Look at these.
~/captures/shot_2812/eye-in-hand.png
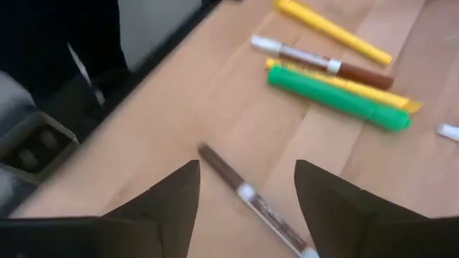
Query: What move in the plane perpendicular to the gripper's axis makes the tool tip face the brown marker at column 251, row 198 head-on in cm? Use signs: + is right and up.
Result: 0.7, -5.0
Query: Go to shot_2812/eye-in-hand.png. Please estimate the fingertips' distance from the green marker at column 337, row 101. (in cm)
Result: 12.8
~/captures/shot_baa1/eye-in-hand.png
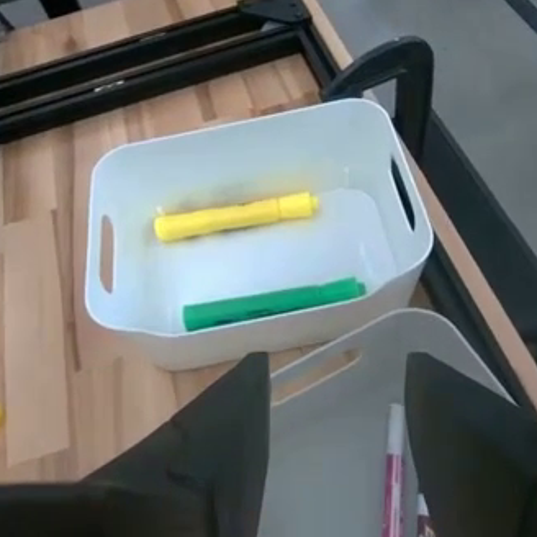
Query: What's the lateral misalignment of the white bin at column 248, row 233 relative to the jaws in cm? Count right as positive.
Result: -4.4
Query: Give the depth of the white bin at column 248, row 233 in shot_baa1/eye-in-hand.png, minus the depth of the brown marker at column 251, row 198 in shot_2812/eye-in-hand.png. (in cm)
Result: 22.9
